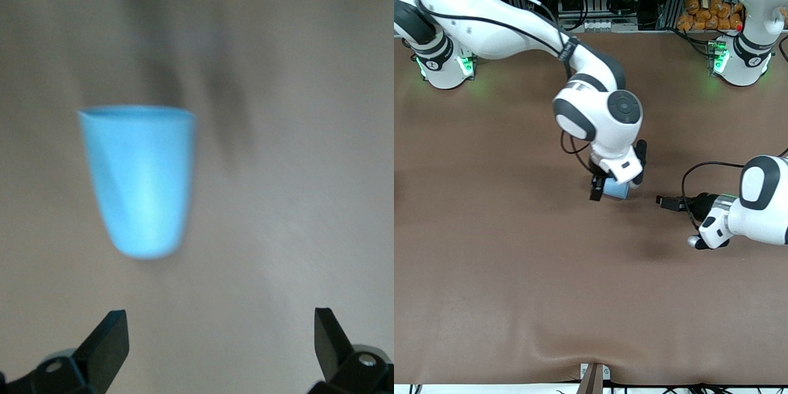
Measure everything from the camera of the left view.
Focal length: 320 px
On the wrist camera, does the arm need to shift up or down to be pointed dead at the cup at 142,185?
up

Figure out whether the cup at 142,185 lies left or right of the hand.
left

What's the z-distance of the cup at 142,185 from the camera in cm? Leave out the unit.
21.2

